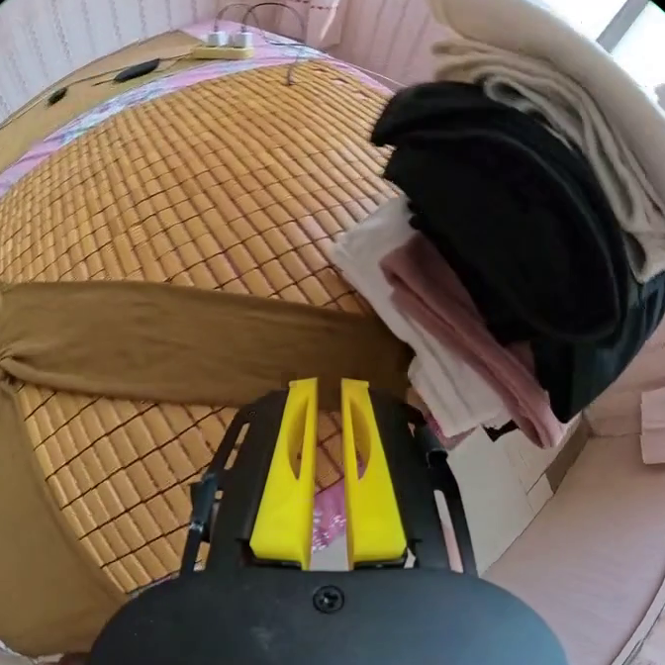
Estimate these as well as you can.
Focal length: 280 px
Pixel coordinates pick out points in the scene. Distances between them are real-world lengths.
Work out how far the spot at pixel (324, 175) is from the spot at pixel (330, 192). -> It comes to 3.5cm.
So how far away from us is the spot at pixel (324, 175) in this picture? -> Around 36.4cm.
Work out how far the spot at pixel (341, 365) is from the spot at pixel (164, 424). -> Estimated: 18.2cm.
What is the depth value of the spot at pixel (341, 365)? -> About 27.1cm from the camera.
